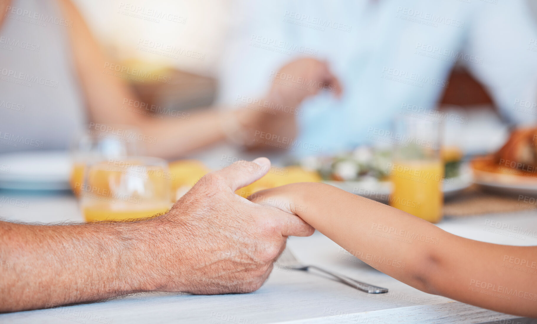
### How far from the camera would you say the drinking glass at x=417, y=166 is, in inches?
Approximately 35.1 in.

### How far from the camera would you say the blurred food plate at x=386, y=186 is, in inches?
Approximately 37.3 in.

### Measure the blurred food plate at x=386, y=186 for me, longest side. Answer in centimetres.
Approximately 24.4 cm.

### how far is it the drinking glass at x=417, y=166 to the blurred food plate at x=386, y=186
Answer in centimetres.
Approximately 7.5 cm.

